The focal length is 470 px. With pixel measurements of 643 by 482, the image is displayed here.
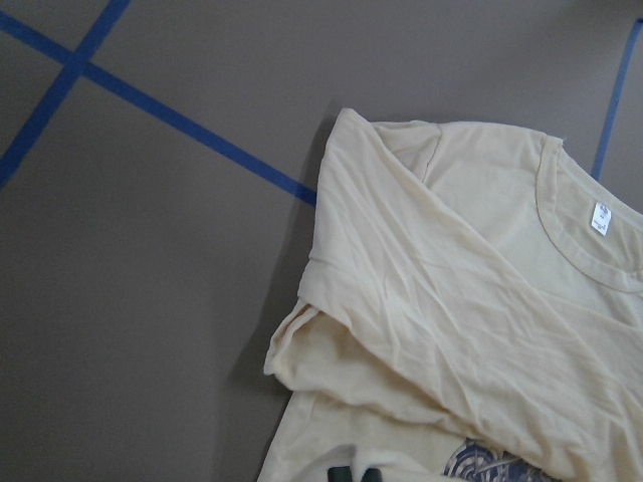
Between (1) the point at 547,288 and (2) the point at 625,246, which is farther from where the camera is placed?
(2) the point at 625,246

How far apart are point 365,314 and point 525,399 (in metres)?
0.147

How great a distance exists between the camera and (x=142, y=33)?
29.7 centimetres

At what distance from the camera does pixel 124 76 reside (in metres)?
0.288

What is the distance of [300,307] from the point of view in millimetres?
291

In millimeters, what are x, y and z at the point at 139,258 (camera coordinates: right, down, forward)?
(-109, 9, 280)

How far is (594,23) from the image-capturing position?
0.457 m

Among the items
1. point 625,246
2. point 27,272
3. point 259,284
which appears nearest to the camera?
point 27,272

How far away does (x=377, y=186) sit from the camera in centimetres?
32.9

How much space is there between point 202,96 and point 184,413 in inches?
7.84

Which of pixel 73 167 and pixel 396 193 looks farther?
pixel 396 193

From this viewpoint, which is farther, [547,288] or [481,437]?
[547,288]

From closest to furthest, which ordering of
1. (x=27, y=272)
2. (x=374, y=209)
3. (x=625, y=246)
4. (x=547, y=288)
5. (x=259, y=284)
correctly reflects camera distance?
(x=27, y=272)
(x=259, y=284)
(x=374, y=209)
(x=547, y=288)
(x=625, y=246)

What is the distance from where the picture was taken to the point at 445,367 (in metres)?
0.319

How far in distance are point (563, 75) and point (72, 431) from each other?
477 millimetres

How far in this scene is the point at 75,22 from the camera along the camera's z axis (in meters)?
0.283

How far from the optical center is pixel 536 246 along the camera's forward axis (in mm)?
391

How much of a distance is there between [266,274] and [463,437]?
18.0cm

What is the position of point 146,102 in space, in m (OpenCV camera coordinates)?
(-0.110, -0.088, 0.292)

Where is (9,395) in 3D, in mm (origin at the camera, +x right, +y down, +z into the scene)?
(-166, 81, 247)

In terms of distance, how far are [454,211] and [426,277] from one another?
2.42 inches

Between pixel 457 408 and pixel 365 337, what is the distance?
3.36 inches

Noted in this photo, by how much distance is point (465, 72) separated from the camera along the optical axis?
39.1 cm
